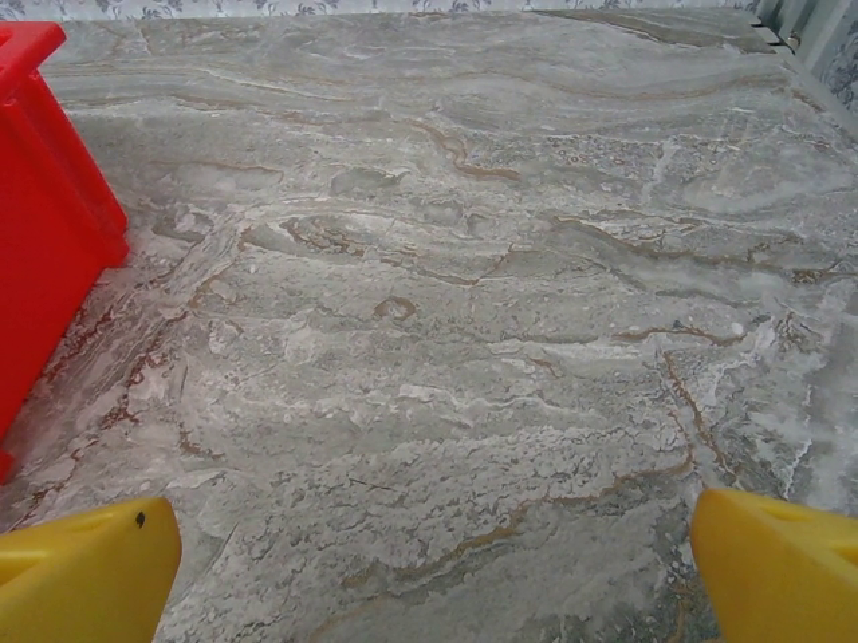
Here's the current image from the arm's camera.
Input: Work out how the tool tip must move in its own frame to touch the red tray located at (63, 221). Give it in meters. Roughly is fine.
Output: Left: 0.12 m, up: 0.03 m, forward: 0.10 m.
